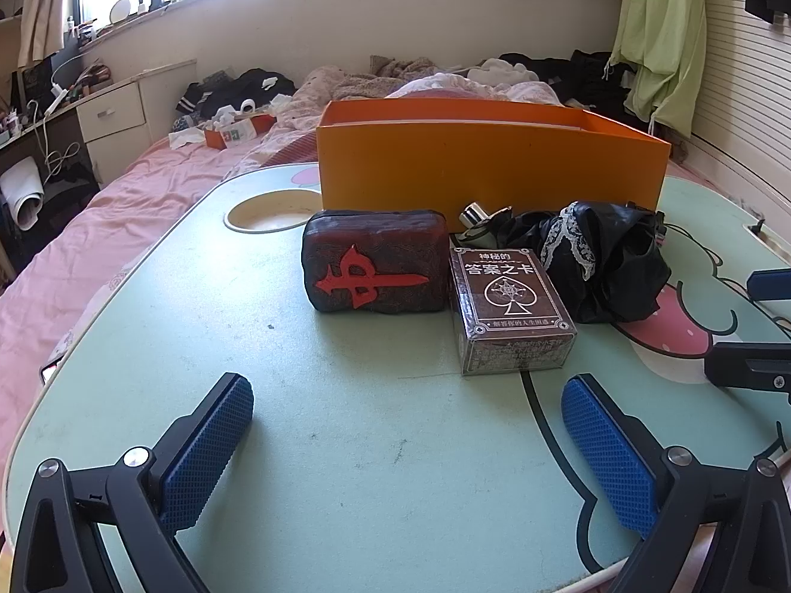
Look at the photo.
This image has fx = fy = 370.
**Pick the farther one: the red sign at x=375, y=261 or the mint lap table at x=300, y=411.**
The red sign

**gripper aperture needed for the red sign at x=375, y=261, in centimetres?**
4.2 centimetres

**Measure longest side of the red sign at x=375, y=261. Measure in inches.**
2.3 inches

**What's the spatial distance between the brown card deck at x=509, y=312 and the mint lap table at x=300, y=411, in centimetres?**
8.0 centimetres

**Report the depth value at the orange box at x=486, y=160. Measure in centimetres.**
18.9 centimetres

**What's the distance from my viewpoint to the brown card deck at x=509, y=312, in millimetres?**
124 millimetres

